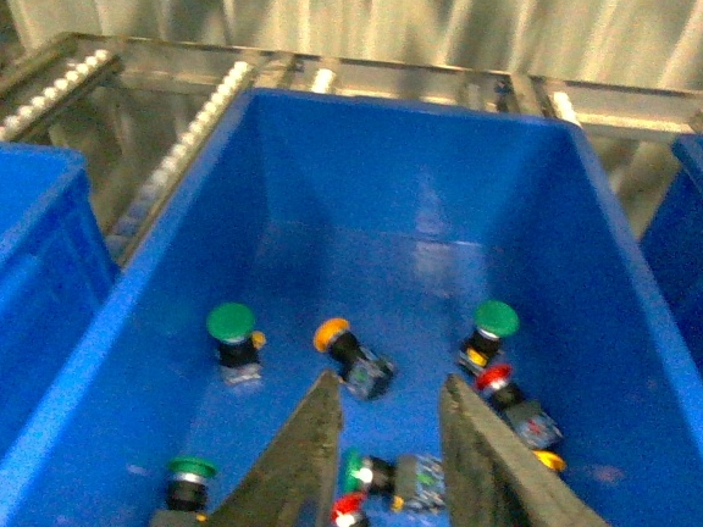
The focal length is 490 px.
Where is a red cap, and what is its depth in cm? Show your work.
Pixel: (497, 373)
Opposite edges: (475, 383), (511, 367)
Apparent span = √((511 - 475)² + (383 - 367)²) = 39 px
True span ≈ 3.6 cm
Distance from the camera = focal length · true span / apparent span = 490 · 3.6 / 39 = 45.2 cm
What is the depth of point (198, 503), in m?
0.348
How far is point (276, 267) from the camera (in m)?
0.576
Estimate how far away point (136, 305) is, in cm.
29.6
